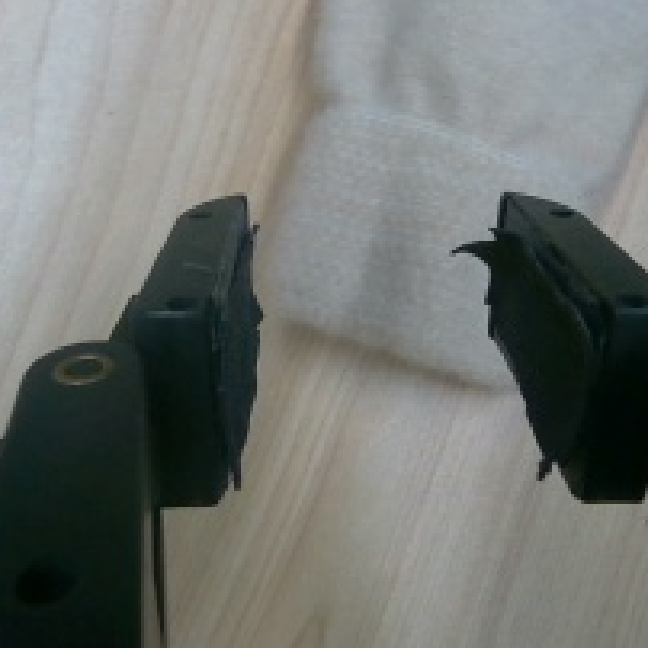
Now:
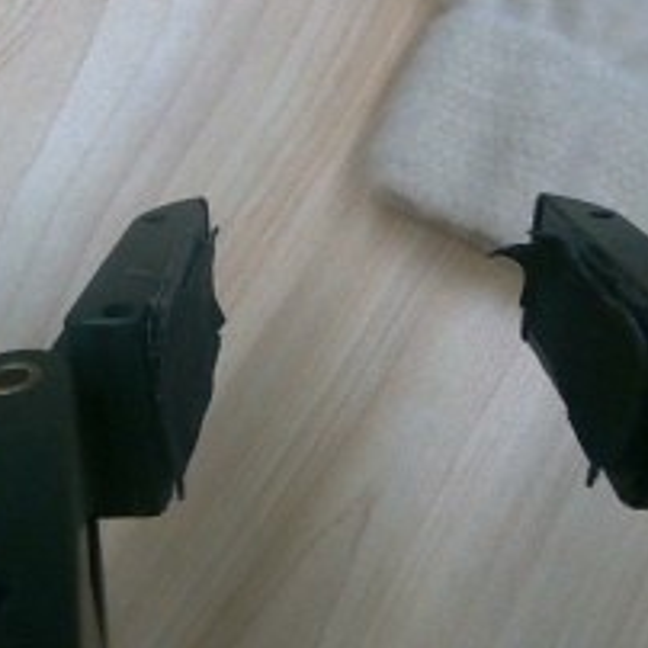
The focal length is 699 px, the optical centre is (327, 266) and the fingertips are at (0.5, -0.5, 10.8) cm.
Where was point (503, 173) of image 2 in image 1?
[401, 287]
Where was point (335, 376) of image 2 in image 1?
[269, 503]
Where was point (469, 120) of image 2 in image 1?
[360, 230]
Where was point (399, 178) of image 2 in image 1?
[296, 305]
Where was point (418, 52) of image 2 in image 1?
[298, 160]
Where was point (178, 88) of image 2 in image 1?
[57, 229]
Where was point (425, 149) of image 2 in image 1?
[318, 270]
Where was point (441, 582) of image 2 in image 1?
out of view
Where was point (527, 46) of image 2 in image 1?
[408, 141]
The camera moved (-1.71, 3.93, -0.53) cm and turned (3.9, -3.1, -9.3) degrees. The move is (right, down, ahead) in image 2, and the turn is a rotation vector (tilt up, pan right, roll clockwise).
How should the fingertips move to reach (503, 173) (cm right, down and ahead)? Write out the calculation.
Match in image 1: (401, 287)
Lens distortion: small
With the camera's turn undone = (401, 287) rotated by (-3.9, 3.1, 9.3) degrees = (431, 350)
Disparity in y = 350 − 173 = 177 px
Pixels from centre = 350 − 266 = 84 px
Depth = (focal length × move down − pixels from centre × move ahead) ÷ disparity = (699 × 3.93 − 84 × (-0.53)) ÷ 177 = (2747.07 − (-44.52)) ÷ 177 = 2791.59 ÷ 177 = 15.8 cm
Right of the camera = (x − centre x) × depth ÷ focal length = (503 − 327) × 15.8 ÷ 699 = 4.0 cm
Down from the camera = (y − centre y) × depth ÷ focal length = (173 − 266) × 15.8 ÷ 699 = -2.1 cm
Offset = (right, down, depth) − fingertips = (4.0, -2.1, 15.8) − (0.5, -0.5, 10.8) = (3.5, -1.6, 5.0) cm
Between the fingers? no
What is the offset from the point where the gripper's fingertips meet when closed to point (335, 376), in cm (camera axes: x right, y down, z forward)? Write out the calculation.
Match in image 1: (269, 503)
Lens distortion: small
With the camera's turn undone = (269, 503) rotated by (-3.9, 3.1, 9.3) degrees = (264, 546)
Disparity in y = 546 − 376 = 170 px
Pixels from centre = 546 − 266 = 280 px
Depth = (focal length × move down − pixels from centre × move ahead) ÷ disparity = (699 × 3.93 − 280 × (-0.53)) ÷ 170 = (2747.07 − (-148.4)) ÷ 170 = 2895.47 ÷ 170 = 17.0 cm
Right of the camera = (x − centre x) × depth ÷ focal length = (335 − 327) × 17.0 ÷ 699 = 0.2 cm
Down from the camera = (y − centre y) × depth ÷ focal length = (376 − 266) × 17.0 ÷ 699 = 2.7 cm
Offset = (right, down, depth) − fingertips = (0.2, 2.7, 17.0) − (0.5, -0.5, 10.8) = (-0.3, 3.2, 6.2) cm
Between the fingers? no
